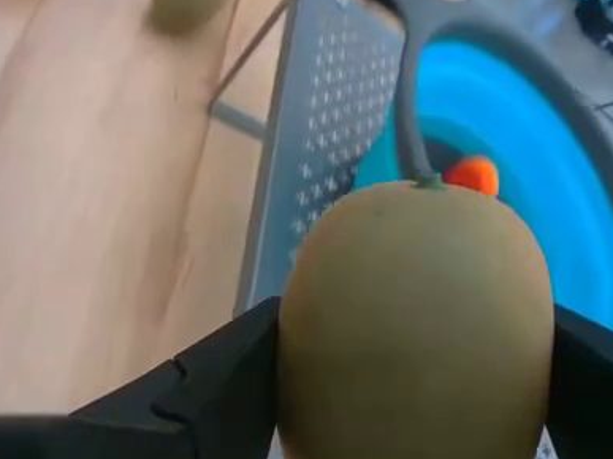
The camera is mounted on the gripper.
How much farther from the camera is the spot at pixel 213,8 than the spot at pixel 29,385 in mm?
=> 141 mm
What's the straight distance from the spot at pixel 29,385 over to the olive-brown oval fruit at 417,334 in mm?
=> 286 mm
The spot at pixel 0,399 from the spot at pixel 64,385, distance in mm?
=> 30 mm
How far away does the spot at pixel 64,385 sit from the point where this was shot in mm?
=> 306 mm
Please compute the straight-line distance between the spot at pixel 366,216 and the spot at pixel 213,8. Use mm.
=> 409 mm
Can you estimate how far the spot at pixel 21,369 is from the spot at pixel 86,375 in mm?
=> 33 mm
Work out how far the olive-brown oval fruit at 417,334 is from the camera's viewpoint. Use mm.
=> 75 mm
